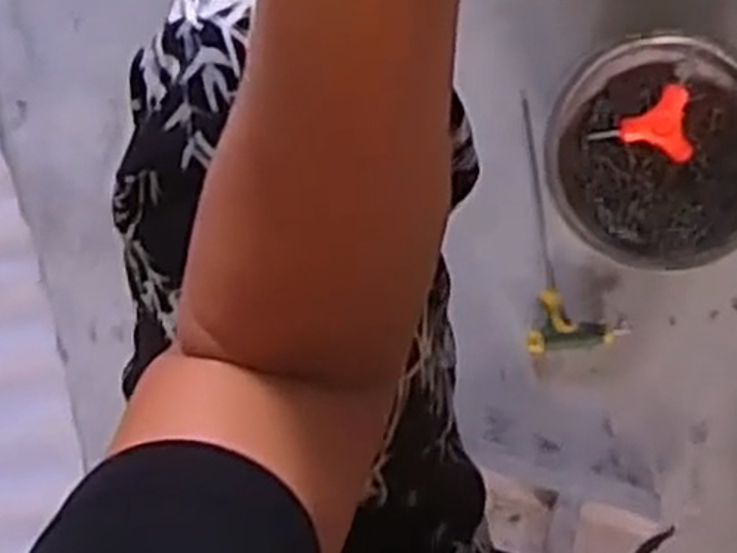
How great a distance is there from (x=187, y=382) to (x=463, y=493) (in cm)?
26.4

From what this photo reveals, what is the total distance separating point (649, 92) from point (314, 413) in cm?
62.5

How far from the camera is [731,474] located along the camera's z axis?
0.91 m

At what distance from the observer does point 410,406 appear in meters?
0.49

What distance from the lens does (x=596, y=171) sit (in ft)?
2.91

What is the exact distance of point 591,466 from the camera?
2.961ft

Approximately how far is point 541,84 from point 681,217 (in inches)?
6.21

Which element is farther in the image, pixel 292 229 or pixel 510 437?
pixel 510 437

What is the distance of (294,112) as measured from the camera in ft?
0.89

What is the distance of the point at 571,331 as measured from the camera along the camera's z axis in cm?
89.6

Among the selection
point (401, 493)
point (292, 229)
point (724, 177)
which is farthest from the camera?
point (724, 177)

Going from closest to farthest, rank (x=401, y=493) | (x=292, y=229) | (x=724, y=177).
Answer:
(x=292, y=229)
(x=401, y=493)
(x=724, y=177)

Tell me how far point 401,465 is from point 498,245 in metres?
0.44

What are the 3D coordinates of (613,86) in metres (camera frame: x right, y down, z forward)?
(0.198, -0.153, 0.876)

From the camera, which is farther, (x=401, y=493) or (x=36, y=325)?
(x=36, y=325)

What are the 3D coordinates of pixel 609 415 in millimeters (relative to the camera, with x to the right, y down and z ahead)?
(203, 117, 915)

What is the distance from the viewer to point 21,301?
3.172 feet

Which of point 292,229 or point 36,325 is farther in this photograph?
point 36,325

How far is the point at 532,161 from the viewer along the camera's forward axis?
2.961ft

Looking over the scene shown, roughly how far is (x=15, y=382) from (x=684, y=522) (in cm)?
60.2

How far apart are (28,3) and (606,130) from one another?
50.6 centimetres

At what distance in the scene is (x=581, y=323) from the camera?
89.7 cm

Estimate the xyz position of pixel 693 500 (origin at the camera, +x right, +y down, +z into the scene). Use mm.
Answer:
(274, 188, 913)
